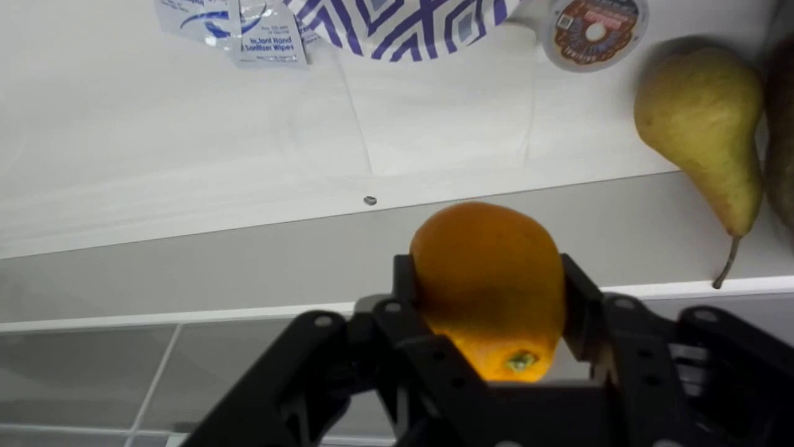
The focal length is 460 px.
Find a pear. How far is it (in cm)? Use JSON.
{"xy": [701, 105], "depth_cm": 25.0}
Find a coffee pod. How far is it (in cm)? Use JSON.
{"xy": [595, 31], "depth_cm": 22.8}
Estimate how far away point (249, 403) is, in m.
0.089
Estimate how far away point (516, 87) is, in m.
0.314
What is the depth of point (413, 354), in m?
0.096
